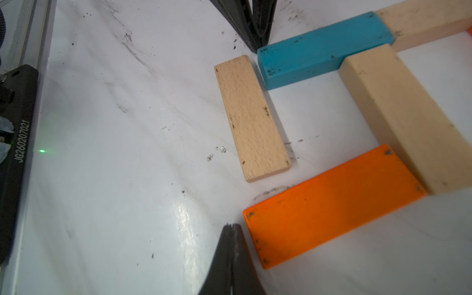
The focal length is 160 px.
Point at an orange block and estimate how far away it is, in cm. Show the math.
Pixel: (372, 184)
Edge pixels: (253, 240), (407, 168)
Size in the image = √((407 - 253)² + (240 - 168)²) = 170 px
Actual size ≈ 8.8 cm
Depth = focal length · actual size / size in the image = 160 · 8.8 / 170 = 8.3 cm
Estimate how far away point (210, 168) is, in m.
0.119
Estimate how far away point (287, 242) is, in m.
0.085
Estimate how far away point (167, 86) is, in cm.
15.2
